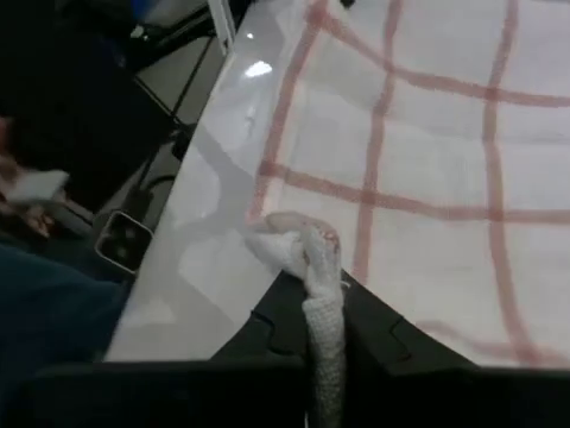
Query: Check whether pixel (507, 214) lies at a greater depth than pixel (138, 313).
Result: No
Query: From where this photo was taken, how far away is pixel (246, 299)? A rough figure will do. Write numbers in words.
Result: Ten inches
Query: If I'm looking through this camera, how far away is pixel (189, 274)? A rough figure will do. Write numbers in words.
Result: Twelve inches
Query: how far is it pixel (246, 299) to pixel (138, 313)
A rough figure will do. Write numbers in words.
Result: Four inches
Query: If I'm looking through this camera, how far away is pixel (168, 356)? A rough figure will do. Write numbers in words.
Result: Ten inches
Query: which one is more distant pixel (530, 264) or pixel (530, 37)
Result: Pixel (530, 37)
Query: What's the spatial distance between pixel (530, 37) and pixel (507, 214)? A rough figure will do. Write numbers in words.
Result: Five inches
